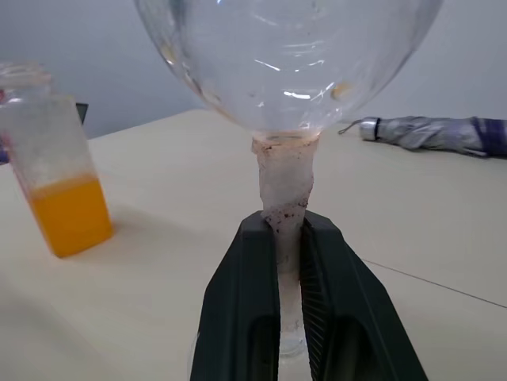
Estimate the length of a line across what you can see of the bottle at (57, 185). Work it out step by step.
True span ≈ 17.0 cm
Opposite edges: (20, 65), (78, 252)
Span in pixels = √((78 − 20)² + (252 − 65)²) = 196 px
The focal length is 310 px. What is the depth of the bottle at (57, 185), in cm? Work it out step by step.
Distance from the camera = focal length × true span / span in pixels = 310 × 17.0 / 196 = 26.9 cm
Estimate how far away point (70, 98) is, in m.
0.275
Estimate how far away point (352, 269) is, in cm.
6.8
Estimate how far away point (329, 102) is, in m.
0.078
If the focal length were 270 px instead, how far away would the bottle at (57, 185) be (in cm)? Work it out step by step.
Distance from the camera = focal length × true span / span in pixels = 270 × 17.0 / 196 = 23.4 cm
